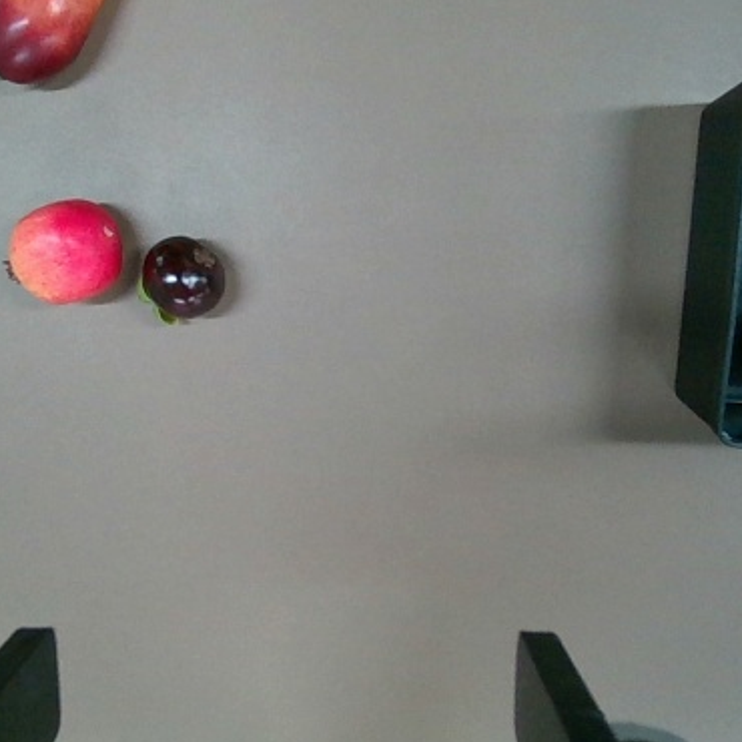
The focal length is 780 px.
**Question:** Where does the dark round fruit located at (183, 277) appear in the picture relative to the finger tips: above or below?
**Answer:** above

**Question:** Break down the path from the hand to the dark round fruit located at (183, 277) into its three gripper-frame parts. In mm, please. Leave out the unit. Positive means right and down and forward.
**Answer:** (-99, -99, +401)

